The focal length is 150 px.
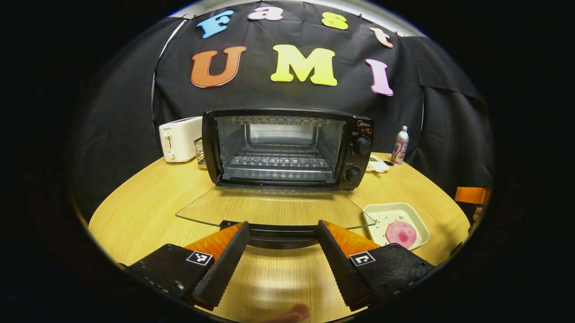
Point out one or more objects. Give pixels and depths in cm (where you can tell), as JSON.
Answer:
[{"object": "small wire basket", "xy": [199, 152]}, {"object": "white plate", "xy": [395, 214], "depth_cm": 22.3}, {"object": "black electric oven", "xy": [287, 147], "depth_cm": 46.7}, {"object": "white toaster", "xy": [180, 138], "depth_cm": 36.4}]

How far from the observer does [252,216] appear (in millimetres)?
232

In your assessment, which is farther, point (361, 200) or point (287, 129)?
point (287, 129)

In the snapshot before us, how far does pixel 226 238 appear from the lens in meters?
0.099

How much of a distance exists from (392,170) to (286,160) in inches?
15.18

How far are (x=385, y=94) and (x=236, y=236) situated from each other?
3.062 ft

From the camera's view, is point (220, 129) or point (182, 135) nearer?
point (220, 129)

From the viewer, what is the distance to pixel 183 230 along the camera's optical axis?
0.568 feet

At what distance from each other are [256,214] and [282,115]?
199mm

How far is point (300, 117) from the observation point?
229 mm

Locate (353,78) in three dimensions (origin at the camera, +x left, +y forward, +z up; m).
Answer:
(-0.348, 0.554, 0.505)

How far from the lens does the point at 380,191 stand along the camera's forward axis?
0.989 feet

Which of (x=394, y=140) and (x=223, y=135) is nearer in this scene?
(x=223, y=135)

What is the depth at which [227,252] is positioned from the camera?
79mm

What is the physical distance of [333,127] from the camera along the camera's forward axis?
0.284m

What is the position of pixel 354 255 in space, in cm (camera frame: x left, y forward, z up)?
(-4.4, 6.7, -6.6)

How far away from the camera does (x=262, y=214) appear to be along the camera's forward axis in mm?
240

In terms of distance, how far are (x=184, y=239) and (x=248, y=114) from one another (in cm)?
25.8
